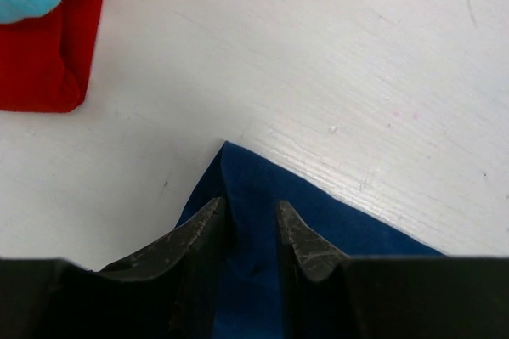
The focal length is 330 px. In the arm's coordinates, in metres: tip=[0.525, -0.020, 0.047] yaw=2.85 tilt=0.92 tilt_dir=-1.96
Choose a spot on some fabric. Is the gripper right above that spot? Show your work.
Fabric: pixel (43, 53)
Spot straight below the gripper: (245, 203)
Gap right in the image ≈ -0.086 m
Gap up in the image ≈ 0.065 m
Image right, in the arm's axes = (cos(yaw), sin(yaw)) = (cos(2.85), sin(2.85)) = (-0.958, 0.287)
Image up, in the arm's axes = (-sin(yaw), cos(yaw)) = (-0.287, -0.958)
Move = gap right × image right + gap up × image up = -0.086 × (-0.958, 0.287) + 0.065 × (-0.287, -0.958) = (0.064, -0.087) m
Target = tip + move = (0.525, -0.020) + (0.064, -0.087) = (0.589, -0.107) m
Distance to move = √(0.064² + (-0.087)²) = 0.108 m
Lined up (within 0.02 m)? 0.108 ≥ 0.02, so no
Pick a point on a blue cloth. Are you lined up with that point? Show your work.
Blue cloth: pixel (247, 332)
Spot straight below the gripper: (245, 203)
Gap right in the image ≈ 0.001 m
Gap up in the image ≈ -0.070 m
Image right, in the arm's axes = (cos(yaw), sin(yaw)) = (cos(2.85), sin(2.85)) = (-0.958, 0.287)
Image up, in the arm's axes = (-sin(yaw), cos(yaw)) = (-0.287, -0.958)
Move = gap right × image right + gap up × image up = 0.001 × (-0.958, 0.287) + (-0.070) × (-0.287, -0.958) = (0.019, 0.067) m
Target = tip + move = (0.525, -0.020) + (0.019, 0.067) = (0.544, 0.047) m
Distance to move = √(0.019² + 0.067²) = 0.070 m
Lined up (within 0.02 m)? 0.070 ≥ 0.02, so no
